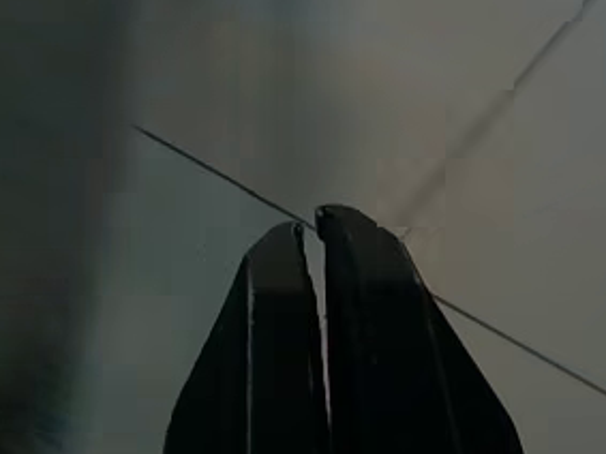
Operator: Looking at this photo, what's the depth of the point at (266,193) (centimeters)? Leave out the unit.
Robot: 68.5
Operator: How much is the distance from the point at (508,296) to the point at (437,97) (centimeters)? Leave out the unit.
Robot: 19.4
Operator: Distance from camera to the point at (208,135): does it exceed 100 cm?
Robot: no
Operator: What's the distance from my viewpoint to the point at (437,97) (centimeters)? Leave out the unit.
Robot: 67.1
